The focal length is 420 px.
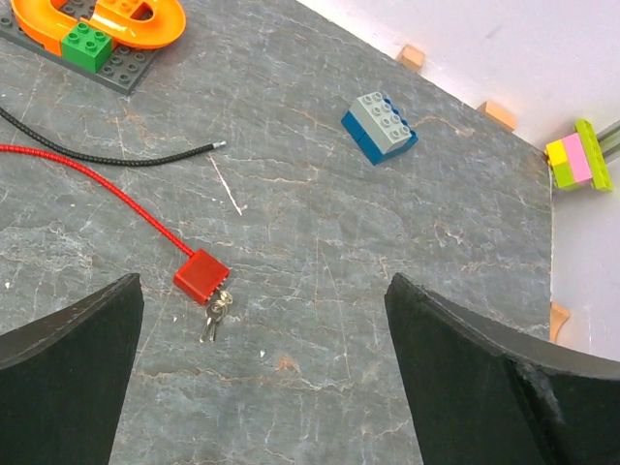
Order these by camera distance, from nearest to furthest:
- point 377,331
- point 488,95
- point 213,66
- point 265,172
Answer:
point 377,331 → point 265,172 → point 213,66 → point 488,95

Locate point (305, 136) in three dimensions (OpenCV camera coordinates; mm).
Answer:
(-6, -102, 445)

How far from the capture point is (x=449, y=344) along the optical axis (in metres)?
0.100

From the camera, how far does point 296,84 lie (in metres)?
0.474

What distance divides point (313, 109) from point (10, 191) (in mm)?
305

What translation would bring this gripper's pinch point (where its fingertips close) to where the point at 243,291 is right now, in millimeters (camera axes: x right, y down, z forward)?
(-39, 31, 193)

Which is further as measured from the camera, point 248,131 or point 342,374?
point 248,131

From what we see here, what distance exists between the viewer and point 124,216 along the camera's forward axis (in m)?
0.326

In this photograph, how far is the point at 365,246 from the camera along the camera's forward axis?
41.4 cm

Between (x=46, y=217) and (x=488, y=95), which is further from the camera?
(x=488, y=95)

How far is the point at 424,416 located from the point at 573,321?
1.546 feet

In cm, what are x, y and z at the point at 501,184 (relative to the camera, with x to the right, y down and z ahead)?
(23.6, -5.9, 54.4)

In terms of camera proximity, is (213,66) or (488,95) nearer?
(213,66)

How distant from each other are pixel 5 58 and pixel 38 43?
0.031 m

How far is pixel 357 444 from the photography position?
326 millimetres

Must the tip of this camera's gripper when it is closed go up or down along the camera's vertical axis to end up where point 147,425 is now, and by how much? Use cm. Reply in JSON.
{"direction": "down", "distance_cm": 11.3}

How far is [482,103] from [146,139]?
18.42 inches

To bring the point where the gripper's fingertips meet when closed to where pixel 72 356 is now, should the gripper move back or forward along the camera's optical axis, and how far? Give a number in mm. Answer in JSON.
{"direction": "back", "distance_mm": 59}

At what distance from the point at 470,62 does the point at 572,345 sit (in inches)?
14.53

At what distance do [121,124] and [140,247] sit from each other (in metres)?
0.122

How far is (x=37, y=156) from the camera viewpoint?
31.7 cm

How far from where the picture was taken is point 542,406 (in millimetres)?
68

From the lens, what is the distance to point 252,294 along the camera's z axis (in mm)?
343

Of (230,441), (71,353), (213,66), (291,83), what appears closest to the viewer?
(71,353)

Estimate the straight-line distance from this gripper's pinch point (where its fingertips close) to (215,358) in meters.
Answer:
0.186

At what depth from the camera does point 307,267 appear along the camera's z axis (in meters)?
0.376

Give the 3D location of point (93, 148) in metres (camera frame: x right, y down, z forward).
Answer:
(-0.185, -0.072, 0.341)
